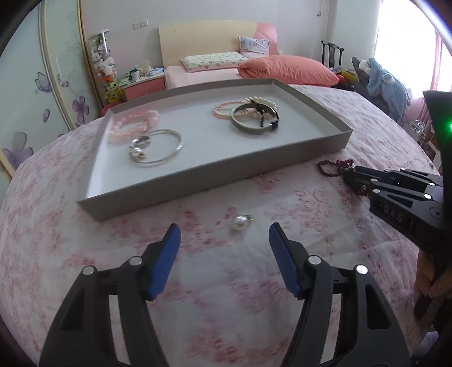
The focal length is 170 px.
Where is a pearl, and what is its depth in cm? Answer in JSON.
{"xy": [240, 222], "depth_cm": 13.4}
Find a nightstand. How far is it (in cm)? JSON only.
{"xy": [148, 84], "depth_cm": 144.7}
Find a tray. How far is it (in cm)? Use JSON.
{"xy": [217, 154], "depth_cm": 19.3}
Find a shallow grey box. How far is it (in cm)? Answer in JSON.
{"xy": [175, 185], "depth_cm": 13.9}
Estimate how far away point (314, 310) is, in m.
0.044
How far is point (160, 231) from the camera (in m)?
0.135
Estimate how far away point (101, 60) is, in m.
1.099
